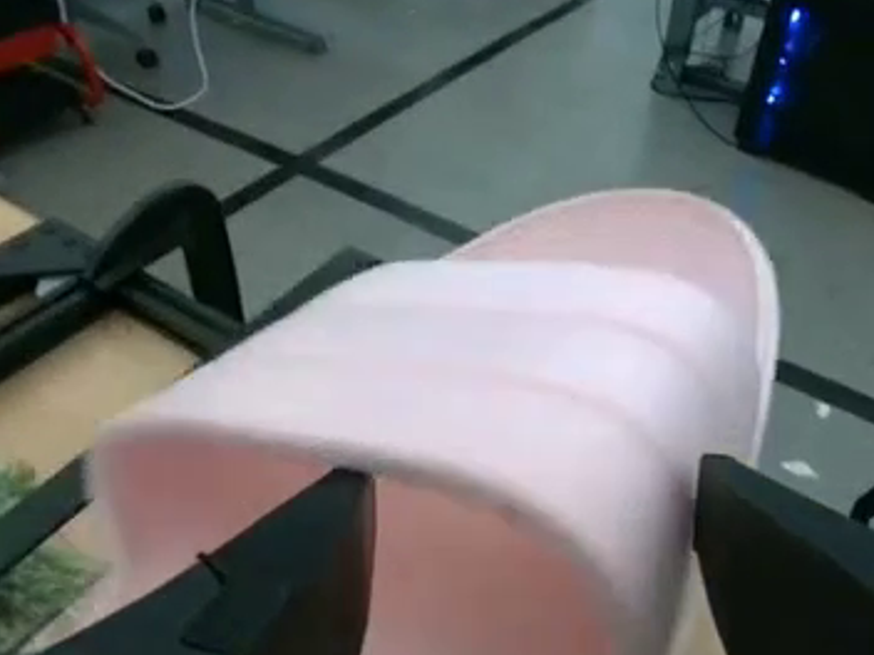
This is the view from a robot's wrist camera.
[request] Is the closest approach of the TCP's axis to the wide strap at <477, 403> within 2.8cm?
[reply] yes
